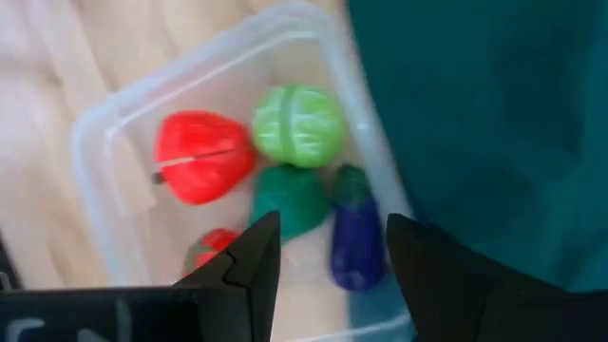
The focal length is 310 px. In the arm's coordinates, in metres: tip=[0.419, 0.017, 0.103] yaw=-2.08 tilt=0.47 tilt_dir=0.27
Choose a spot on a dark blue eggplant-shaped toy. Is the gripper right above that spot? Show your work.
Dark blue eggplant-shaped toy: pixel (356, 241)
Where the gripper would land: (361, 204)
Offset right in the image ≈ -0.003 m
Offset up in the image ≈ -0.021 m
Image right, in the arm's axes = (cos(yaw), sin(yaw)) = (cos(-2.08), sin(-2.08)) = (-0.487, -0.873)
Image up, in the arm's axes = (-sin(yaw), cos(yaw)) = (0.873, -0.487)
Move = offset right * image right + offset up * image up = -0.003 * (-0.487, -0.873) + (-0.021) * (0.873, -0.487) = (-0.017, 0.013) m
New position = tip + move = (0.419, 0.017) + (-0.017, 0.013) = (0.402, 0.030) m
Distance to move = sqrt((-0.017)^2 + 0.013^2) = 0.021 m
Lined up (within 0.02 m)? 0.021 >= 0.02, so no
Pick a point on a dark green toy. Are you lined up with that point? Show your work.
Dark green toy: pixel (289, 194)
Where the gripper would land: (361, 204)
Offset right in the image ≈ -0.039 m
Offset up in the image ≈ 0.006 m
Image right, in the arm's axes = (cos(yaw), sin(yaw)) = (cos(-2.08), sin(-2.08)) = (-0.487, -0.873)
Image up, in the arm's axes = (-sin(yaw), cos(yaw)) = (0.873, -0.487)
Move = offset right * image right + offset up * image up = -0.039 * (-0.487, -0.873) + 0.006 * (0.873, -0.487) = (0.024, 0.031) m
New position = tip + move = (0.419, 0.017) + (0.024, 0.031) = (0.443, 0.048) m
Distance to move = sqrt(0.024^2 + 0.031^2) = 0.039 m
Lined up (within 0.02 m)? 0.039 >= 0.02, so no
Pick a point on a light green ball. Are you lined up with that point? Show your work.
Light green ball: pixel (296, 125)
Where the gripper would land: (361, 204)
Offset right in the image ≈ -0.032 m
Offset up in the image ≈ 0.043 m
Image right, in the arm's axes = (cos(yaw), sin(yaw)) = (cos(-2.08), sin(-2.08)) = (-0.487, -0.873)
Image up, in the arm's axes = (-sin(yaw), cos(yaw)) = (0.873, -0.487)
Move = offset right * image right + offset up * image up = -0.032 * (-0.487, -0.873) + 0.043 * (0.873, -0.487) = (0.053, 0.007) m
New position = tip + move = (0.419, 0.017) + (0.053, 0.007) = (0.472, 0.024) m
Distance to move = sqrt(0.053^2 + 0.007^2) = 0.053 m
Lined up (within 0.02 m)? 0.053 >= 0.02, so no
